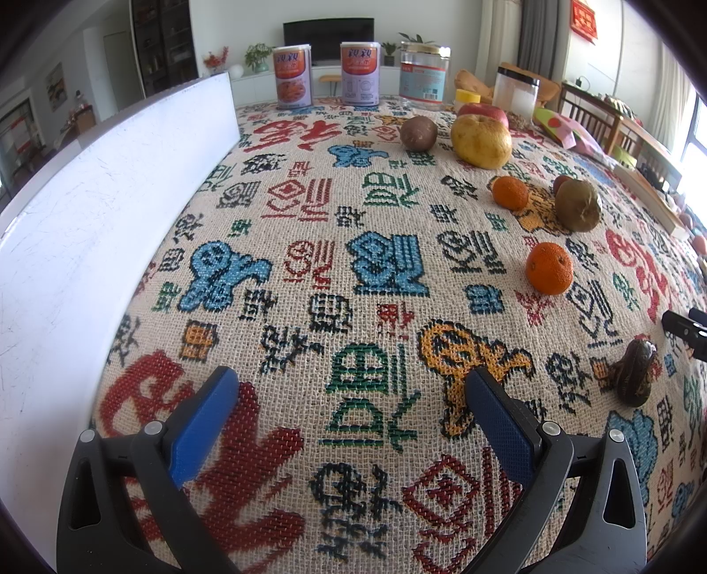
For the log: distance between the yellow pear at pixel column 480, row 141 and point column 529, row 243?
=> 11.5 cm
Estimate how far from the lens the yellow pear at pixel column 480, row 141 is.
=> 20.7 cm
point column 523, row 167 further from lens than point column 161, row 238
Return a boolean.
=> true
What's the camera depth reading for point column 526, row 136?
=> 34.8 cm
